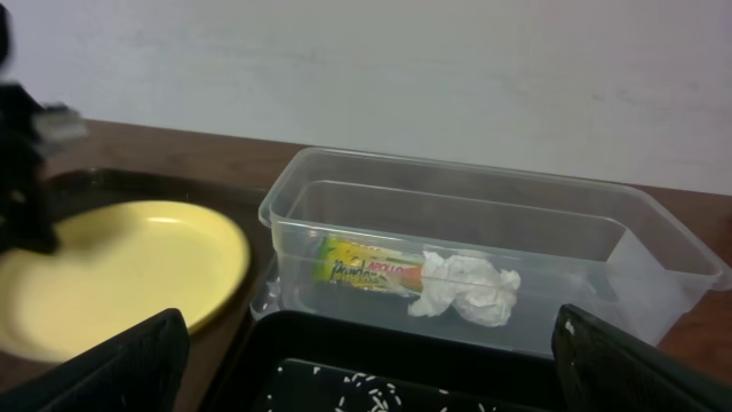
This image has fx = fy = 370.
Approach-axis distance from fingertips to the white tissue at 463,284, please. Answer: The white tissue at 463,284: 14.2 centimeters.
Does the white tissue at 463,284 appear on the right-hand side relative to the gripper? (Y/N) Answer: Y
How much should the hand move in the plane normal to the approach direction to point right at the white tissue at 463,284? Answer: To line the gripper up with the white tissue at 463,284 in its own frame, it should move 7.0 centimeters to the right and 8.8 centimeters down.
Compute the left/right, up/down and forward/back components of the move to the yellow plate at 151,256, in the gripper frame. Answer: The gripper should go 20.2 centimeters to the left, 11.9 centimeters down and 22.4 centimeters forward.
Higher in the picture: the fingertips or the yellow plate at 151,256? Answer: In the picture, the yellow plate at 151,256 appears higher than the fingertips.
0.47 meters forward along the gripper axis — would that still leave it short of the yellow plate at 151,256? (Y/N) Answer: N
